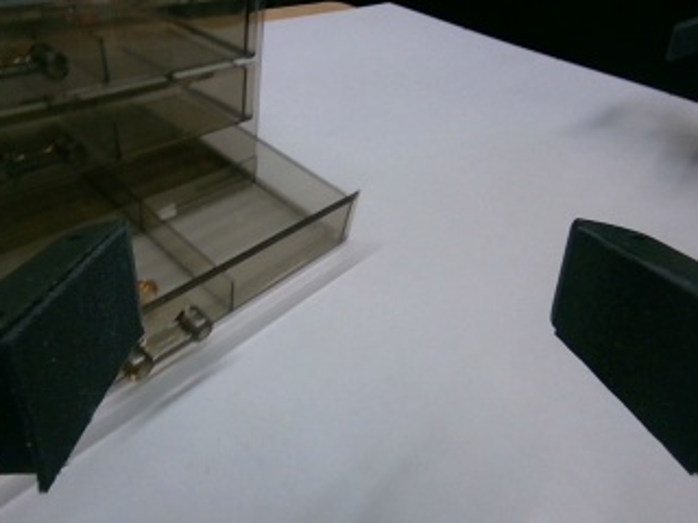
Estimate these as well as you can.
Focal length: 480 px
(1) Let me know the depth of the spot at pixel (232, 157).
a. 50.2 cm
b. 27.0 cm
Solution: b.
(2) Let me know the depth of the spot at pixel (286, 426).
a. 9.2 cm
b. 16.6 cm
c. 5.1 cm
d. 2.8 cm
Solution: b.
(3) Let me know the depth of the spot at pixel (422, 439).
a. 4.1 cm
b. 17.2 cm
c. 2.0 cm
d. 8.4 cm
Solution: b.
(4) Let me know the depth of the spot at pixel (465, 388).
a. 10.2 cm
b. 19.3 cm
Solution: b.
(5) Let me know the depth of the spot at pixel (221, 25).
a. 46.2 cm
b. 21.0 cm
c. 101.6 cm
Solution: b.
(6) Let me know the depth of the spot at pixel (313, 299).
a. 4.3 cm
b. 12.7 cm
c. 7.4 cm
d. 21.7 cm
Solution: d.
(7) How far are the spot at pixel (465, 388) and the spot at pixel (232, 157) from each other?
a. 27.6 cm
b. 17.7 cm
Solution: b.
